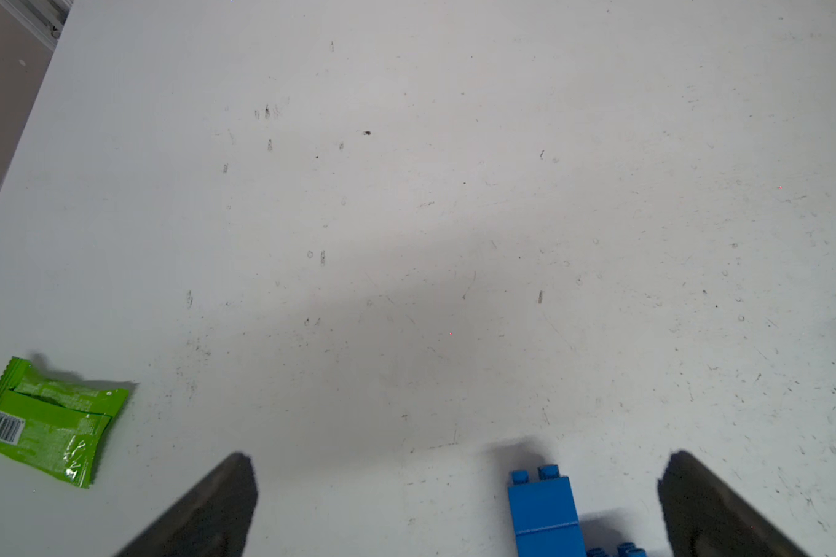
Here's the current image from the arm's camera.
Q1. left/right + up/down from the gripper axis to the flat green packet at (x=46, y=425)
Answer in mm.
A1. left: 250 millimeters, then down: 123 millimeters

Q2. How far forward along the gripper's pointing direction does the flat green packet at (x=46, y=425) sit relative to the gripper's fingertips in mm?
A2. 115 millimeters

